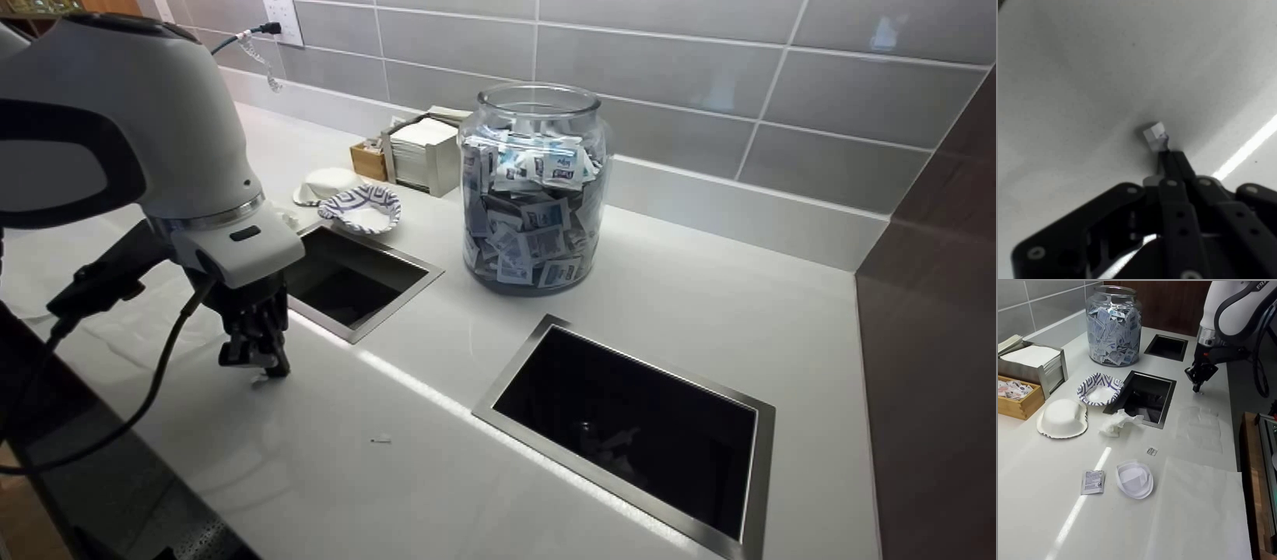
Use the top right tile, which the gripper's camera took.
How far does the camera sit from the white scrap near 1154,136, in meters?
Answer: Approx. 0.162m
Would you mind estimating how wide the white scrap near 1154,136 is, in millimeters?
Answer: Approx. 12mm
